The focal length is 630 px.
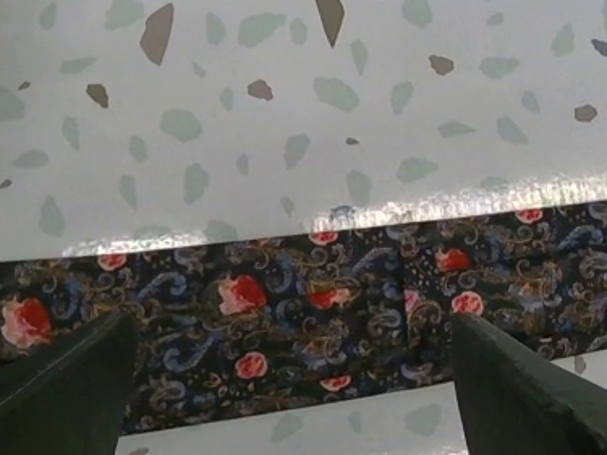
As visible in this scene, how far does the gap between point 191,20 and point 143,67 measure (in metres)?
0.03

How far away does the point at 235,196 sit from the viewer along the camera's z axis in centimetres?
26.1

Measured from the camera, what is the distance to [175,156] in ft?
0.86

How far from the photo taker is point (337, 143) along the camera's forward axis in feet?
0.87

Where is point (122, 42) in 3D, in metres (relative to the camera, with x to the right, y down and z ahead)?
(-0.077, -0.078, 0.268)

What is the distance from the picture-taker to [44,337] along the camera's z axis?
0.814ft

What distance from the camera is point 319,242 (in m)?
0.26

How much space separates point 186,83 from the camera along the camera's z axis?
267 mm

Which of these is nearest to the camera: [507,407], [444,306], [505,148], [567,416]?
[567,416]

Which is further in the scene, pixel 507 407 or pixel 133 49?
pixel 133 49

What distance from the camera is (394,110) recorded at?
266 millimetres

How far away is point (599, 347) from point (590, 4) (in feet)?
0.49

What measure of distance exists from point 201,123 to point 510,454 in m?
0.20

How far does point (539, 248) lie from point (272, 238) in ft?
0.36

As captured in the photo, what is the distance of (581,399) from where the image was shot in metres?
0.09

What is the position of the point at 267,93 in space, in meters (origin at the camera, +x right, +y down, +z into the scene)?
(-0.015, -0.057, 0.266)

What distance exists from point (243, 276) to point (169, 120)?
0.237ft

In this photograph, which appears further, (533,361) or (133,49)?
(133,49)

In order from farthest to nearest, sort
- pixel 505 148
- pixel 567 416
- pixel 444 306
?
pixel 505 148, pixel 444 306, pixel 567 416

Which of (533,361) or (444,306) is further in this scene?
(444,306)

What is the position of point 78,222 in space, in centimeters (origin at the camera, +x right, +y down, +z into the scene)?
(-9.1, -0.2, 25.9)

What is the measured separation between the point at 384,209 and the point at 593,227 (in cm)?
8.7

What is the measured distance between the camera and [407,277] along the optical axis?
245mm
